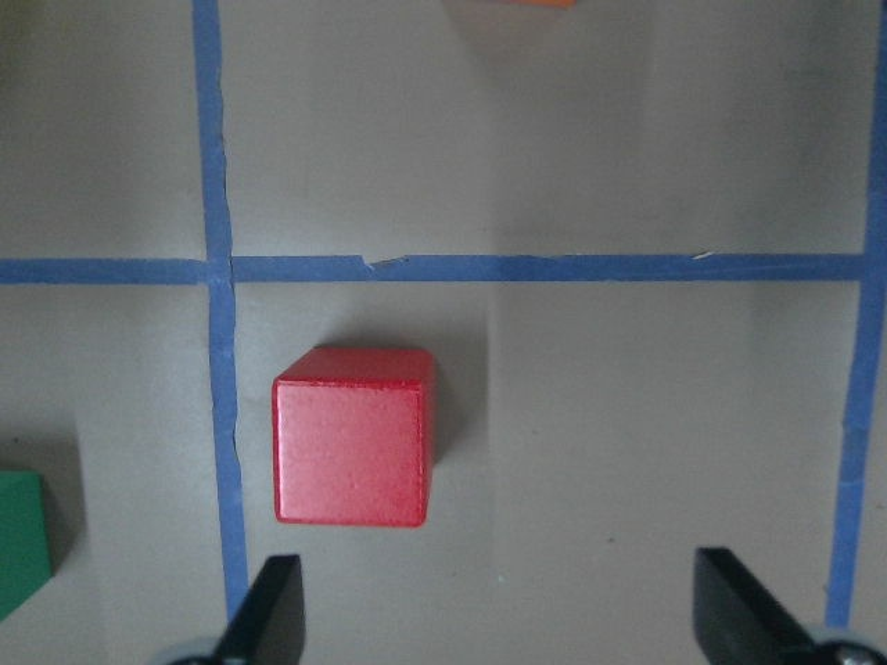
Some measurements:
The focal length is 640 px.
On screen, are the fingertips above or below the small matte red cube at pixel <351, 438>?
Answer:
below
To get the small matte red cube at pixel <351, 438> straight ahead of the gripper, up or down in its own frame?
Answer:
up
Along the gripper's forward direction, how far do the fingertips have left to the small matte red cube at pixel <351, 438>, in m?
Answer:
0.028 meters
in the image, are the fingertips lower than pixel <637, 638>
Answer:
no
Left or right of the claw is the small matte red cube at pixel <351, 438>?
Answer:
left
